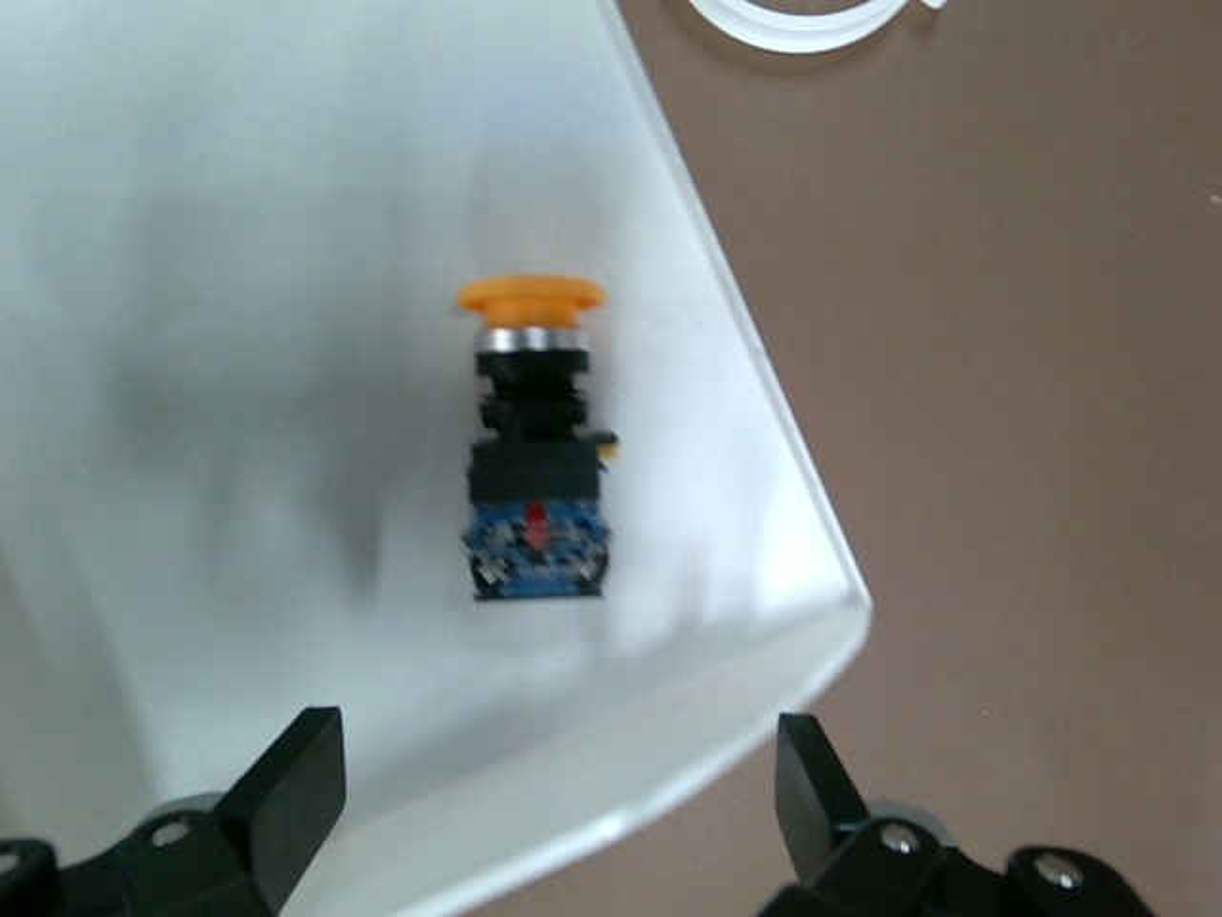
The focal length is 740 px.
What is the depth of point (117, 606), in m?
0.204
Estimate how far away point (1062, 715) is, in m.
0.430
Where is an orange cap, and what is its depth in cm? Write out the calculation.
Position in the image: (520, 300)
Endpoints: (459, 301), (598, 301)
Size in the image = 598 - 459 = 139 px
True size ≈ 3.6 cm
Depth = focal length × true size / size in the image = 740 × 3.6 / 139 = 19.2 cm
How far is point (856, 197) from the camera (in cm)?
42.0
